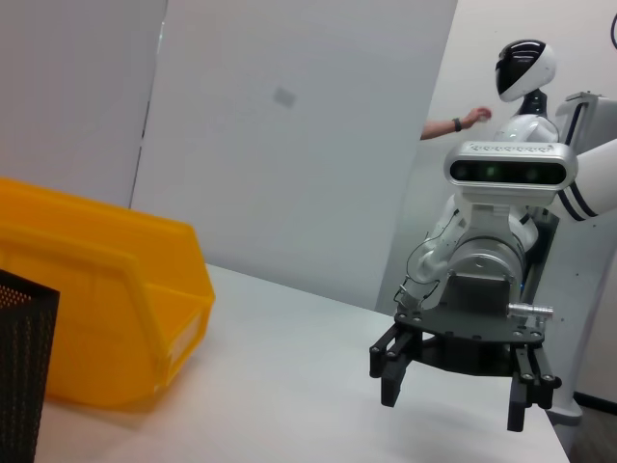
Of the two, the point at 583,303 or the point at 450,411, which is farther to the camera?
the point at 583,303

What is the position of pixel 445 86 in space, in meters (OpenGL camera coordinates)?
(0.604, 0.624, -2.484)

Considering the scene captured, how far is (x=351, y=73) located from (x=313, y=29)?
8.1 cm

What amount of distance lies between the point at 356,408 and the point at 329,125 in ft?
1.492

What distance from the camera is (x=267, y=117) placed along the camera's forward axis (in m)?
0.862

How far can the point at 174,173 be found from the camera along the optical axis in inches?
35.31

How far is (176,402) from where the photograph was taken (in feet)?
1.503

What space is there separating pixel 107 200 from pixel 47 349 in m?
0.541

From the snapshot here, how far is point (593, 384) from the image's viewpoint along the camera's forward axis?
2.601m

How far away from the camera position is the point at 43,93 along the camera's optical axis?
0.644 m

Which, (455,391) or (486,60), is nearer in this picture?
(455,391)

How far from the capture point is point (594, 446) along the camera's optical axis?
2.301 meters

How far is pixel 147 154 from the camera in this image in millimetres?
899

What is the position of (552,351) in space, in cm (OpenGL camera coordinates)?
(83.4, -39.0, -197.3)

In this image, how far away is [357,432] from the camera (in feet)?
1.567

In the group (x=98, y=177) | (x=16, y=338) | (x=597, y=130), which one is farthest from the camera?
(x=597, y=130)

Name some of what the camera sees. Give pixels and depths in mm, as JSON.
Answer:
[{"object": "yellow bin", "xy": [96, 318], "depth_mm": 401}]

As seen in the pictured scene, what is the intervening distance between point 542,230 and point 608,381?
108.2 centimetres
